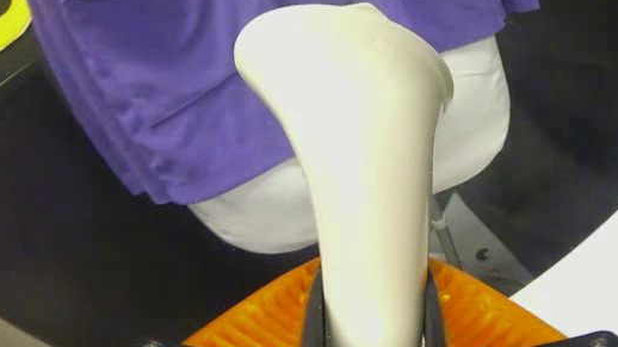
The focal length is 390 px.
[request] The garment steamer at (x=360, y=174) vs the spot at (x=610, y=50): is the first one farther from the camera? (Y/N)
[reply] N
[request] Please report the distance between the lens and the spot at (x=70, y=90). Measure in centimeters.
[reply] Looks like 30.3 centimeters.
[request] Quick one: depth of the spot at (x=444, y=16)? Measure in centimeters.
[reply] 27.6 centimeters from the camera.
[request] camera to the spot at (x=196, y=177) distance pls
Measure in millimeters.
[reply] Estimated at 325 millimeters.
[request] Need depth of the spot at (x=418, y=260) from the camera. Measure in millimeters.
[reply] Around 123 millimeters.
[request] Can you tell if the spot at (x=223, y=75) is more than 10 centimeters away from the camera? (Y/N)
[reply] Y
